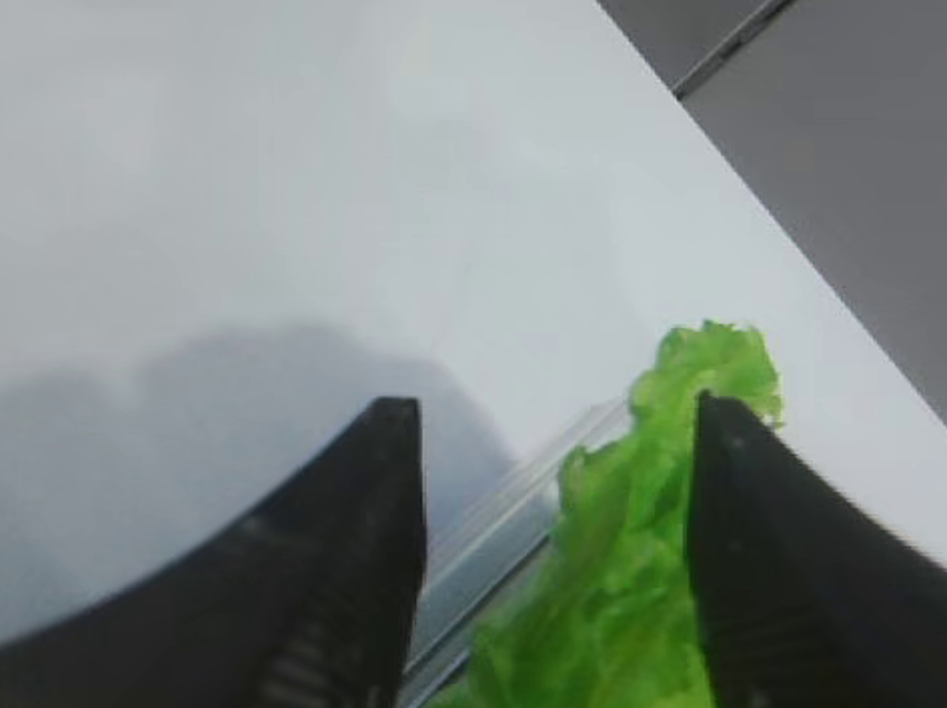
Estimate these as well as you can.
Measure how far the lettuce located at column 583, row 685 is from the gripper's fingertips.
1.2 in
